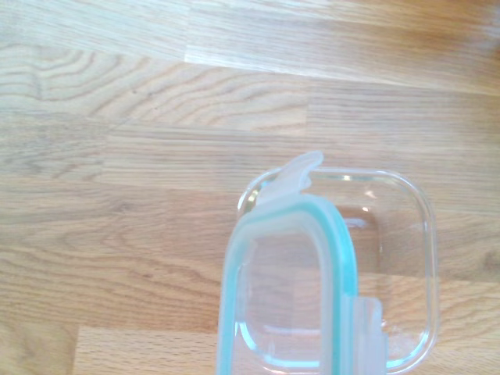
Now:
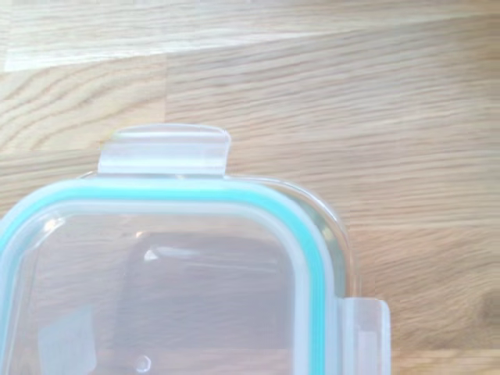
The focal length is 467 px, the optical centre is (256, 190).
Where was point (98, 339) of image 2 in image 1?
[264, 258]
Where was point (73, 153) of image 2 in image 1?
[239, 132]
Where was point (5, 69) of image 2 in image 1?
[184, 59]
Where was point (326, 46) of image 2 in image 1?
[412, 94]
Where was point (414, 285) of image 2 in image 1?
[452, 244]
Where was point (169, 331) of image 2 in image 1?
[311, 257]
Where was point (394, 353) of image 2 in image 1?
[438, 281]
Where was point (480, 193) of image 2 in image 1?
[489, 197]
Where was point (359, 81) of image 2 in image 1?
[430, 120]
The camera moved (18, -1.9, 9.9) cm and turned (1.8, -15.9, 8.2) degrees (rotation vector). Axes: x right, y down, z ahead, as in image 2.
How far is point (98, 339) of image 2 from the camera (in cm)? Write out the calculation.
Same point in image 1: (264, 258)
Lens distortion: small
Without the rotation = (264, 258) rotated by (-1.8, 15.9, -8.2) degrees = (409, 265)
Disparity in x = 409 - 98 = 311 px
Pixels from centre = 409 - 256 = 153 px
Depth = (focal length · move right - pixels from centre · move ahead) / disparity = (467 · 18 - 153 · 9.9) / 311 = (8406 - 1514.7) / 311 = 6891.3 / 311 = 22.2 cm
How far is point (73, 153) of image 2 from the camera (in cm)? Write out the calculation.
Same point in image 1: (239, 132)
Lens distortion: small
Without the rotation = (239, 132) rotated by (-1.8, 15.9, -8.2) degrees = (363, 139)
Disparity in x = 363 - 73 = 290 px
Pixels from centre = 363 - 256 = 107 px
Depth = (focal length · move right - pixels from centre · move ahead) / disparity = (467 · 18 - 107 · 9.9) / 290 = (8406 - 1059.3) / 290 = 7346.7 / 290 = 25.3 cm
